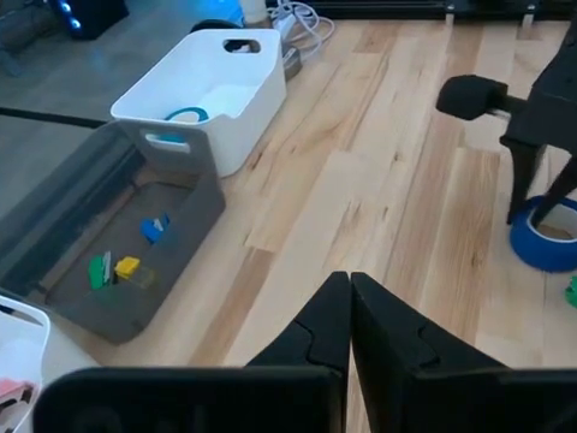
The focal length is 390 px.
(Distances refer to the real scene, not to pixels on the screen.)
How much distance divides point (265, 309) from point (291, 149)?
203mm

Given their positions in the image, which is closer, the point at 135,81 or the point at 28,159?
the point at 28,159

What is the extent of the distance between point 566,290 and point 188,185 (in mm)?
372

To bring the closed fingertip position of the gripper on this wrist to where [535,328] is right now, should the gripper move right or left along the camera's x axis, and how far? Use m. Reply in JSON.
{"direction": "right", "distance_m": 0.161}

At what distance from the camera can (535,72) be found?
45.7 cm

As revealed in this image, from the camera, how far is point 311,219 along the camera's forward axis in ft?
1.247

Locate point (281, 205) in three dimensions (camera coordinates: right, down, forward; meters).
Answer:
(-0.006, -0.012, 0.401)

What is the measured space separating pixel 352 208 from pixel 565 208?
0.180 metres

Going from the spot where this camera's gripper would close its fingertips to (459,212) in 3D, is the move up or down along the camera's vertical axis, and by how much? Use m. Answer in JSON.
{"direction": "up", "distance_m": 0.024}

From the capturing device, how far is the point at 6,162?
222.4 centimetres

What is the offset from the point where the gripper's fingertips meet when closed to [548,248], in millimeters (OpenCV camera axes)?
(179, 4, 171)

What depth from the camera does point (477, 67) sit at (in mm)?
487

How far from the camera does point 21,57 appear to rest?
3261 mm

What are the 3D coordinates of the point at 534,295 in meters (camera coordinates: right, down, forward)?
(0.188, 0.060, 0.284)

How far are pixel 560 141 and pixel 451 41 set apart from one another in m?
0.386

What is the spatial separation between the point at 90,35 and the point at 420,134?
3.583 meters

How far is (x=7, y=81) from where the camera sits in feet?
9.755

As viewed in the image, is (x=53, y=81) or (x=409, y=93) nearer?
(x=409, y=93)

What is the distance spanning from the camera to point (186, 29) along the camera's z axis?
296.8 centimetres

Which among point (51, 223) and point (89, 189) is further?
point (89, 189)

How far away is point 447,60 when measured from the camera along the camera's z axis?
51.1 centimetres

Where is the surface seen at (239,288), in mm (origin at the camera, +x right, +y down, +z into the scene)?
(-42, 63, 346)

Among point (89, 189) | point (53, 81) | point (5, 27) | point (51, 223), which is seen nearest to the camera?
point (51, 223)

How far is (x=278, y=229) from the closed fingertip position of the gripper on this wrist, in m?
0.274

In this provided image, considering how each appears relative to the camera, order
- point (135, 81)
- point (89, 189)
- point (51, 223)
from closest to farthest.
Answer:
point (51, 223) → point (89, 189) → point (135, 81)

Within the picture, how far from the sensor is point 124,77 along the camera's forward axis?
103.58 inches

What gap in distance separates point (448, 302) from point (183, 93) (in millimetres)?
419
